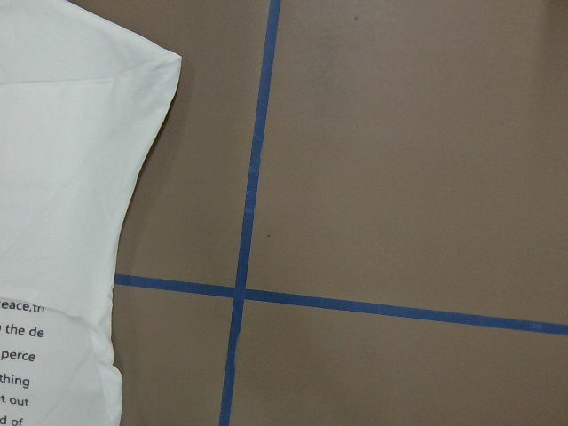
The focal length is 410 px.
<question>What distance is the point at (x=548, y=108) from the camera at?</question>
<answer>37.7 centimetres.</answer>
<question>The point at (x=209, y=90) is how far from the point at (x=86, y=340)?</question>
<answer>25.8 centimetres.</answer>
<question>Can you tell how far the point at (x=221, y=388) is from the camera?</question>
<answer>38.7 centimetres.</answer>
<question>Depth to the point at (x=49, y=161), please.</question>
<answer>38.2 centimetres.</answer>
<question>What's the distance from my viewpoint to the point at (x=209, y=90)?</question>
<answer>38.0 centimetres.</answer>
